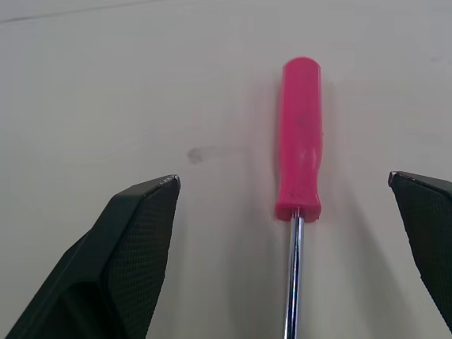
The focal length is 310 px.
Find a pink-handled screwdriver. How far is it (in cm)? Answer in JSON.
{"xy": [300, 148], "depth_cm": 13.6}
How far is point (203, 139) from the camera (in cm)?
15.9
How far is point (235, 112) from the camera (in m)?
0.17
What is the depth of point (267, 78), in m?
0.18
